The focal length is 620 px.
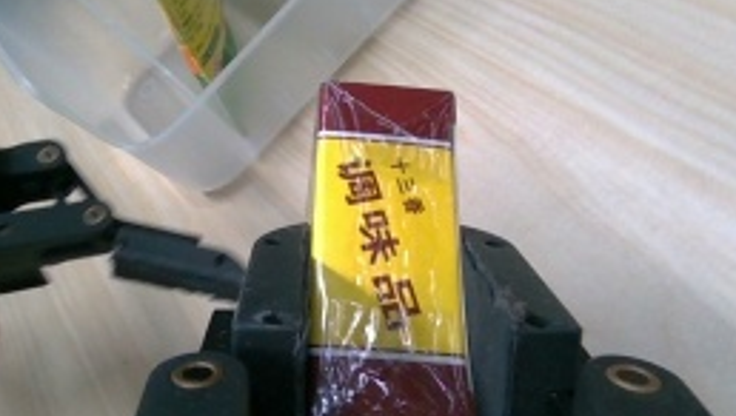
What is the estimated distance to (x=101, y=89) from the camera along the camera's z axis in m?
0.336

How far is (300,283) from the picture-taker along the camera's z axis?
0.080 meters

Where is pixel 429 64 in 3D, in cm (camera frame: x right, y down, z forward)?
(2.5, -6.0, 26.5)

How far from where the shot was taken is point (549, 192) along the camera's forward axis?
0.699ft

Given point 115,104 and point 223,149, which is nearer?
point 223,149

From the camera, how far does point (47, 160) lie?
0.549ft

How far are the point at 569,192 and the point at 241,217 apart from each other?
0.133 m

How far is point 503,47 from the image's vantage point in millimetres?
253

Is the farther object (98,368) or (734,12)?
(98,368)

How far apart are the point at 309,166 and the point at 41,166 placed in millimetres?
118

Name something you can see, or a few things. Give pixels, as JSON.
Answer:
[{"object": "plastic tub", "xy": [184, 101]}]

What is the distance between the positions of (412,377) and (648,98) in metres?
0.175

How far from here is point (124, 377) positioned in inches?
9.77

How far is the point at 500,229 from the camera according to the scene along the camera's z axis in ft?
0.701

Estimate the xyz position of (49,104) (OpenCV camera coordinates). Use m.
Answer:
(-0.117, -0.038, 0.220)

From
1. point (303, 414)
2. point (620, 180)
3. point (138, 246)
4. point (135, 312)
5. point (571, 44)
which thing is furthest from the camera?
point (135, 312)

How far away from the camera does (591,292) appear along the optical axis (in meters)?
0.191
